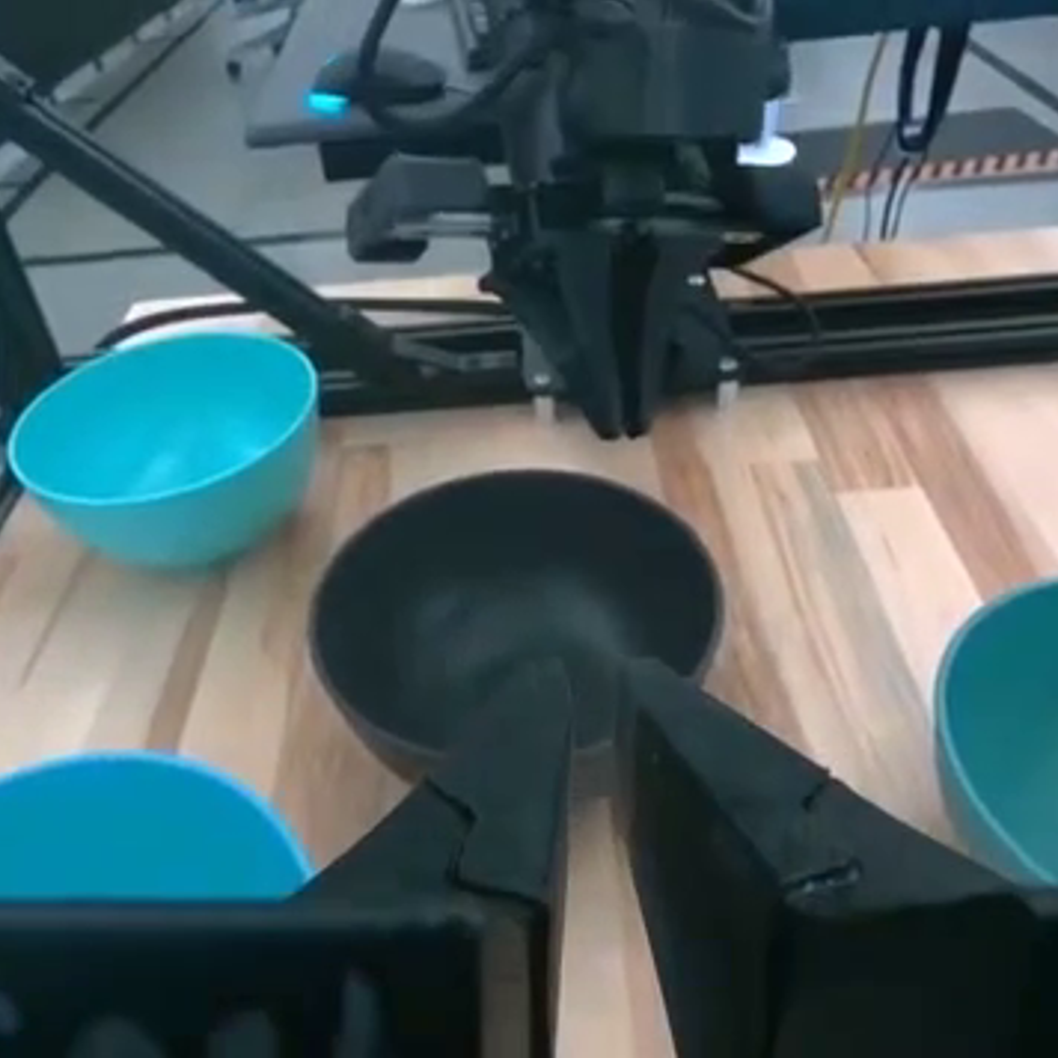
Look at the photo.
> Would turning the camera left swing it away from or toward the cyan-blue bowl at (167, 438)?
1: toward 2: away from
1
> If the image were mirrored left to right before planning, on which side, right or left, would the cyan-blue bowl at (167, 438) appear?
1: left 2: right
2
